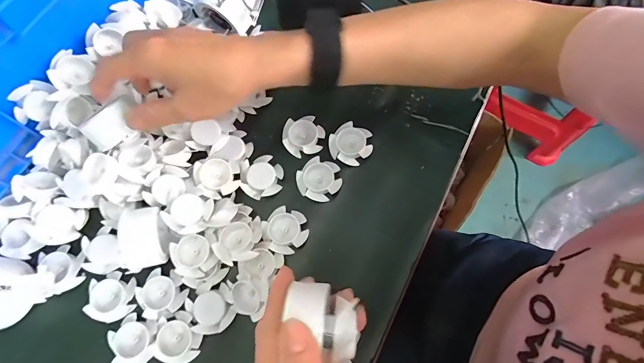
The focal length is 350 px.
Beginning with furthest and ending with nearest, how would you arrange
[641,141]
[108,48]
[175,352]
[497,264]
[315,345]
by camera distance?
[497,264], [108,48], [175,352], [641,141], [315,345]

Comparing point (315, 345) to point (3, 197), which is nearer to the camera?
point (315, 345)

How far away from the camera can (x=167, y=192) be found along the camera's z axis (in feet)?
1.02

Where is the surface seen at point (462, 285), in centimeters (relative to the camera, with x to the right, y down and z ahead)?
(18.5, 13.6, 46.5)

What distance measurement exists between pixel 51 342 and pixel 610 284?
45.3 cm

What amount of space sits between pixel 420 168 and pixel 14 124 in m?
0.36

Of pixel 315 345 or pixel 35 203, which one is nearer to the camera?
pixel 315 345

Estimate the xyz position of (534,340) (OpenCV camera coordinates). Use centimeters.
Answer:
(16.4, 12.2, 27.2)

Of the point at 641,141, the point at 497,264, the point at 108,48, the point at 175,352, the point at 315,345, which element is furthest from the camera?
the point at 497,264

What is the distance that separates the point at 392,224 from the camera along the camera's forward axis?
32.7 centimetres

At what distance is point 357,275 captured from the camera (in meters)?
0.32

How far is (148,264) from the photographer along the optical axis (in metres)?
0.29

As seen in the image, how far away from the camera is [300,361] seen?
179mm

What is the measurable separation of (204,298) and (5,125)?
0.732 ft

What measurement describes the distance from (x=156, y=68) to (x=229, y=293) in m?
0.19

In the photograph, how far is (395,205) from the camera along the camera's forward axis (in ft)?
1.08

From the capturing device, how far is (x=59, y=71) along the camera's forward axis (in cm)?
31.0

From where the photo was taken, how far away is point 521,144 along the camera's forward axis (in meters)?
1.11

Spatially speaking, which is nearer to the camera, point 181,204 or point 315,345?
point 315,345

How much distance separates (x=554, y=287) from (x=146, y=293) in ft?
1.08

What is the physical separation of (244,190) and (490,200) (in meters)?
0.94

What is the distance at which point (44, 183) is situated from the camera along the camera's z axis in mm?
328

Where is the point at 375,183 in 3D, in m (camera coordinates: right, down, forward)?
(0.051, 0.002, 0.335)
